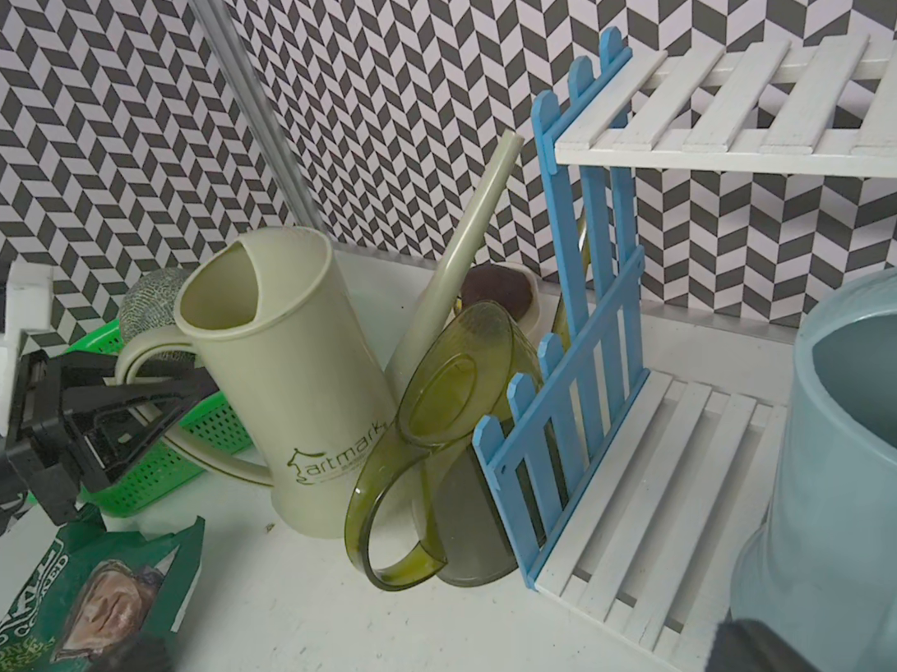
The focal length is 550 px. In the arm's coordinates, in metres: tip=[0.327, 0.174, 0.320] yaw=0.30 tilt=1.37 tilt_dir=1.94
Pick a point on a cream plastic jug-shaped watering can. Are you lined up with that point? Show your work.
Cream plastic jug-shaped watering can: pixel (288, 396)
Where the gripper would land if lowered vertically: below the picture
Gap right in the picture ~ -0.095 m
Gap up in the picture ~ 0.182 m
Picture right, in the arm's axes = (cos(yaw), sin(yaw)) = (cos(0.30), sin(0.30)) = (0.955, 0.296)
Picture up, in the arm's axes = (-sin(yaw), cos(yaw)) = (-0.296, 0.955)
Move = gap right * picture right + gap up * picture up = -0.095 * (0.955, 0.296) + 0.182 * (-0.296, 0.955) = (-0.145, 0.146) m
Goal = tip + move = (0.327, 0.174) + (-0.145, 0.146) = (0.182, 0.320) m
Distance to move = sqrt((-0.145)**2 + 0.146**2) = 0.206 m
Lined up (within 0.02 m)? 0.206 >= 0.02, so no
